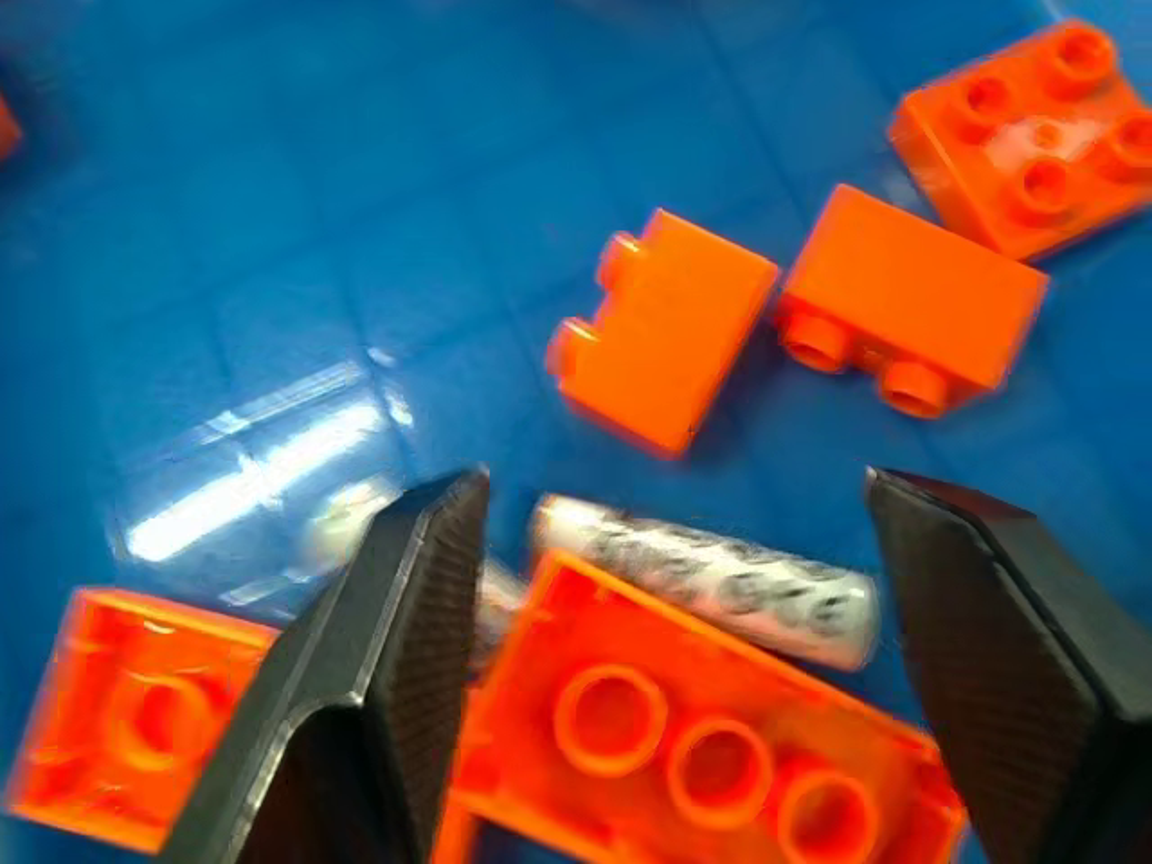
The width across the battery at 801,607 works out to 1.3 cm.
